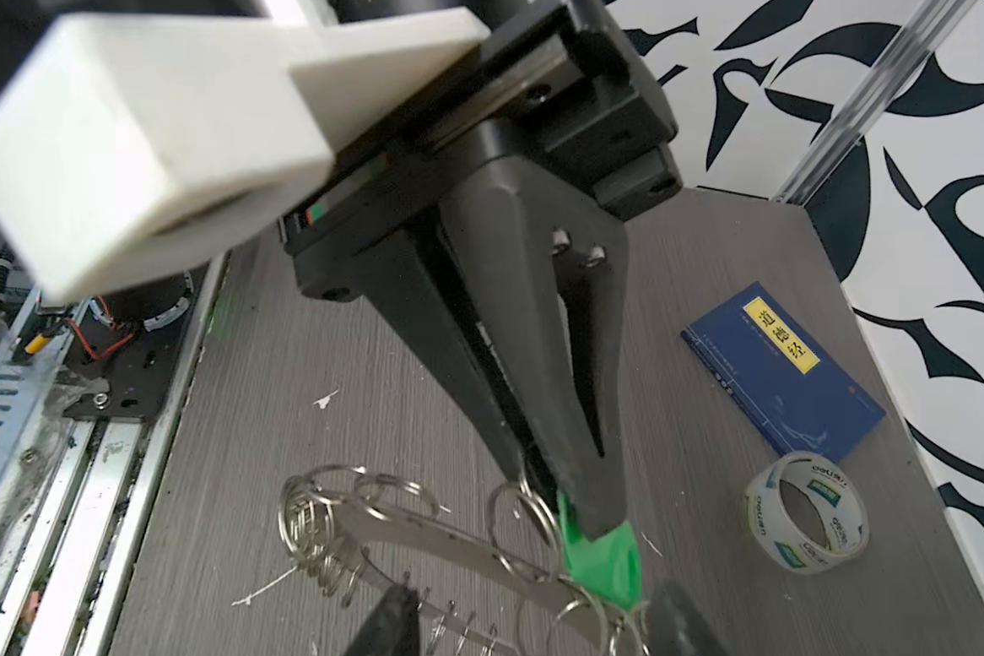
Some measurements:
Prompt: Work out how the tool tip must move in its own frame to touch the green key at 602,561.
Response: It's 1.7 cm right, 2.7 cm down and 3.1 cm forward in the gripper's frame.

